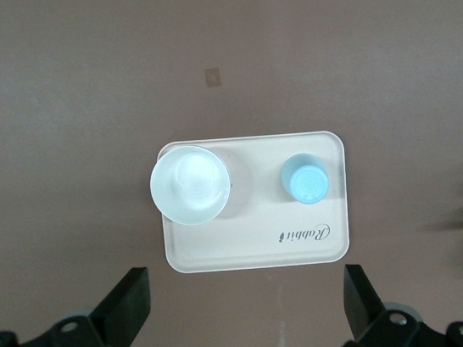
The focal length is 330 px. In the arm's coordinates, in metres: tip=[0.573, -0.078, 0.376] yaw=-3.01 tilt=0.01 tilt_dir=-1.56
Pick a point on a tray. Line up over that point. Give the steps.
Tray: pixel (249, 254)
Going straight down, the gripper lands at: (262, 166)
Error right in the image ≈ -0.025 m
Error up in the image ≈ -0.150 m
Image right, in the arm's axes = (cos(yaw), sin(yaw)) = (cos(-3.01), sin(-3.01)) = (-0.991, -0.131)
Image up, in the arm's axes = (-sin(yaw), cos(yaw)) = (0.131, -0.991)
Move = error right × image right + error up × image up = -0.025 × (-0.991, -0.131) + (-0.150) × (0.131, -0.991) = (0.005, 0.152) m
Goal = tip + move = (0.573, -0.078) + (0.005, 0.152) = (0.578, 0.074) m
Length of the move = √(0.005² + 0.152²) = 0.152 m
Lined up before moving (within 0.02 m)? 0.152 ≥ 0.02, so no
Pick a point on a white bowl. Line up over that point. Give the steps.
White bowl: pixel (189, 184)
Going straight down, the gripper lands at: (262, 166)
Error right in the image ≈ -0.118 m
Error up in the image ≈ -0.024 m
Image right, in the arm's axes = (cos(yaw), sin(yaw)) = (cos(-3.01), sin(-3.01)) = (-0.991, -0.131)
Image up, in the arm's axes = (-sin(yaw), cos(yaw)) = (0.131, -0.991)
Move = error right × image right + error up × image up = -0.118 × (-0.991, -0.131) + (-0.024) × (0.131, -0.991) = (0.114, 0.039) m
Goal = tip + move = (0.573, -0.078) + (0.114, 0.039) = (0.687, -0.039) m
Length of the move = √(0.114² + 0.039²) = 0.120 m
Lined up before moving (within 0.02 m)? 0.120 ≥ 0.02, so no
